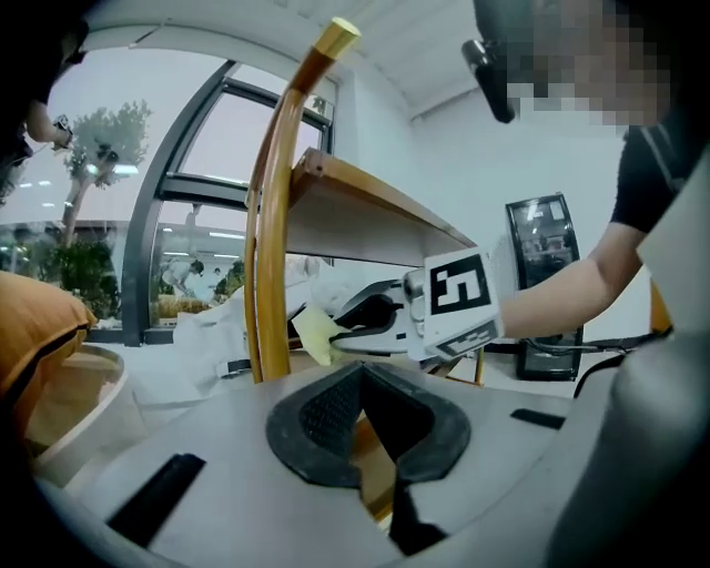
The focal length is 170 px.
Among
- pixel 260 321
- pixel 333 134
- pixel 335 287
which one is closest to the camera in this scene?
pixel 260 321

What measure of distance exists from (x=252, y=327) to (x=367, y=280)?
548mm

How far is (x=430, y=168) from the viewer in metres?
1.417

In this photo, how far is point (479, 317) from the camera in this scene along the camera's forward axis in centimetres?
10.3

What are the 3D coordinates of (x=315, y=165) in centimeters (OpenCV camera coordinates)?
(-2.7, -7.6, 9.5)

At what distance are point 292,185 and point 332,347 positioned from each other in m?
0.176

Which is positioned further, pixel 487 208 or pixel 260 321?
pixel 487 208

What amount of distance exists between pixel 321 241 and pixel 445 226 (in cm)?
18.9

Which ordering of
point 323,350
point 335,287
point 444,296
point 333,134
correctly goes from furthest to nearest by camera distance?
1. point 333,134
2. point 335,287
3. point 323,350
4. point 444,296

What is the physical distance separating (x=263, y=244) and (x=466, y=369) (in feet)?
4.226

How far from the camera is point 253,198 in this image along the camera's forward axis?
271 millimetres

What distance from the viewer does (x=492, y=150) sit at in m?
1.007

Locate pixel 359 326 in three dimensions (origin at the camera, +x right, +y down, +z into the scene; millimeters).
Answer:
(4, 63, 229)

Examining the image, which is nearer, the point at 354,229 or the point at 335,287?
the point at 354,229

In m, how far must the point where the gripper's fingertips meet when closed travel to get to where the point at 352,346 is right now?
0.079

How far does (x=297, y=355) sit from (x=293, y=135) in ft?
1.174

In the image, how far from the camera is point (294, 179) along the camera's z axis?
0.340 feet

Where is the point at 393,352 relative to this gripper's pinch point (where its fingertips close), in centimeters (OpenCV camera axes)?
(3.0, 2.2, 5.9)

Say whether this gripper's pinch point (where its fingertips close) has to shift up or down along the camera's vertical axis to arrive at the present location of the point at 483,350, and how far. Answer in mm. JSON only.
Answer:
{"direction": "down", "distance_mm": 198}

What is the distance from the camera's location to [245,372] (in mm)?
334

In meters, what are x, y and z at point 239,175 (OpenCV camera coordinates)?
(-0.590, -0.530, 0.652)

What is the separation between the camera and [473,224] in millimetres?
1206

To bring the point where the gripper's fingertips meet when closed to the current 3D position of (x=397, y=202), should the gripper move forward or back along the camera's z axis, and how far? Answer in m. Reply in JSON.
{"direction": "forward", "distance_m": 0.038}

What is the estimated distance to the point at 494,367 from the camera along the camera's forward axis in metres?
0.876

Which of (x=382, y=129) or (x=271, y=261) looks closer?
(x=271, y=261)

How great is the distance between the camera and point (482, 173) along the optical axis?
110.7cm

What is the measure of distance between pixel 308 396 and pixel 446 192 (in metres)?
1.760
